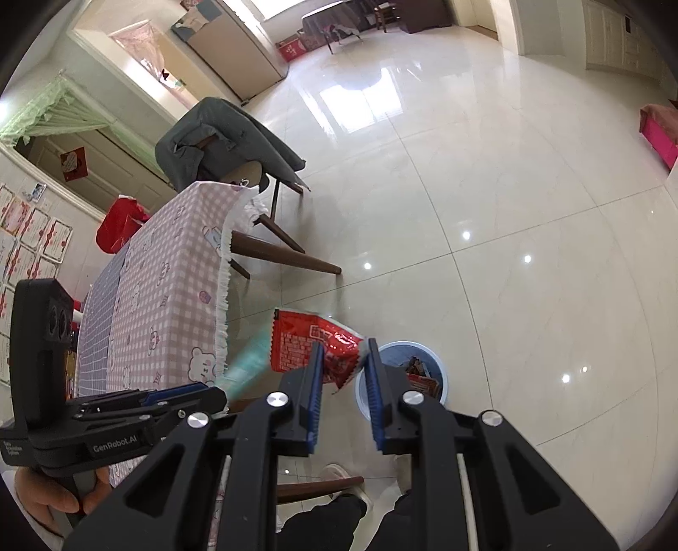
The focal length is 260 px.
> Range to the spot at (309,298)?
116.5 centimeters
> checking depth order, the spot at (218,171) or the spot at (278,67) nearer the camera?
the spot at (218,171)
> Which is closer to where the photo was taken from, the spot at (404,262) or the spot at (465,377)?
the spot at (465,377)
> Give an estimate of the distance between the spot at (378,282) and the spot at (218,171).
97.7 centimeters
